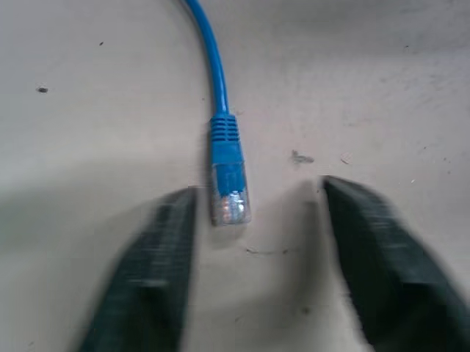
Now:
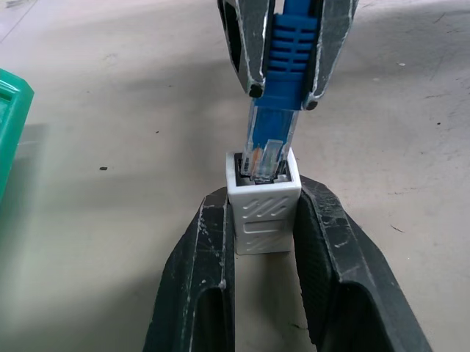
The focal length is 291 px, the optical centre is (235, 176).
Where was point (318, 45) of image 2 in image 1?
moved
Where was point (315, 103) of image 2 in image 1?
moved
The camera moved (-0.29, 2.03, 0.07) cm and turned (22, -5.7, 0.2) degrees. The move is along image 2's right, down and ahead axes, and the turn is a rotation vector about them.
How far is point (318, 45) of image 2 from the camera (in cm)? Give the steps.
Match in image 1: it moved, so can't triangulate
Depth ≈ 6.2 cm
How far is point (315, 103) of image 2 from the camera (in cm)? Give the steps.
Match in image 1: it moved, so can't triangulate
Depth ≈ 6.6 cm
